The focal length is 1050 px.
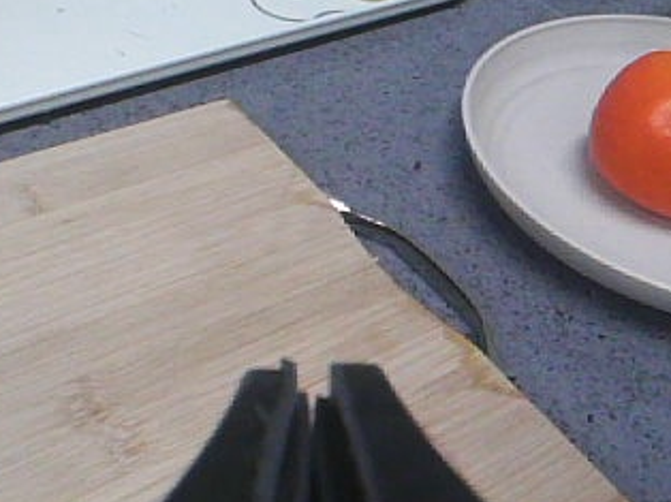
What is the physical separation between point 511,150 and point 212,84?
0.452ft

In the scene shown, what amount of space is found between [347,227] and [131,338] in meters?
0.093

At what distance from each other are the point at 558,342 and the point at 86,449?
0.169 metres

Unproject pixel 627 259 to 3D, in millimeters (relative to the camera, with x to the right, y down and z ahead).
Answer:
(113, 3, 412)

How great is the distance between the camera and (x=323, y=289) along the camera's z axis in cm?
35.9

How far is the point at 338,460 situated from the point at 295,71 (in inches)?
15.59

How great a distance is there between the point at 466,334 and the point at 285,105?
0.497ft

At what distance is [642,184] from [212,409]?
196 millimetres

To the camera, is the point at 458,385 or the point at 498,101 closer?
the point at 458,385

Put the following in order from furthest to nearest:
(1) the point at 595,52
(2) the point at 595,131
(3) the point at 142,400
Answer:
(1) the point at 595,52, (2) the point at 595,131, (3) the point at 142,400

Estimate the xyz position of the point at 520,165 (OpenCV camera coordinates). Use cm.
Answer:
(7.9, -3.7, 44.8)

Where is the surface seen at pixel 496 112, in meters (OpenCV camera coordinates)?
(0.071, -0.062, 0.463)

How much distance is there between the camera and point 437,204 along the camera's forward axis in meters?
0.427

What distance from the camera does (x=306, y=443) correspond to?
120mm

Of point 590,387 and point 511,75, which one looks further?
point 511,75

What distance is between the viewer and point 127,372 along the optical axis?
32.3 centimetres

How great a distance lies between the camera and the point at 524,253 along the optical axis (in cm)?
41.1

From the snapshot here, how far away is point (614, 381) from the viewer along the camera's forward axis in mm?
366

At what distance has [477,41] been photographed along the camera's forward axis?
0.528 meters

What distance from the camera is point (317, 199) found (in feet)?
1.292

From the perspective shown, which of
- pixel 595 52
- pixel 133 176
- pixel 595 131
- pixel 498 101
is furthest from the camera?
pixel 595 52

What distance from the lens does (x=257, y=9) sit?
520 mm

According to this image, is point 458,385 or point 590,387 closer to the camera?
point 458,385
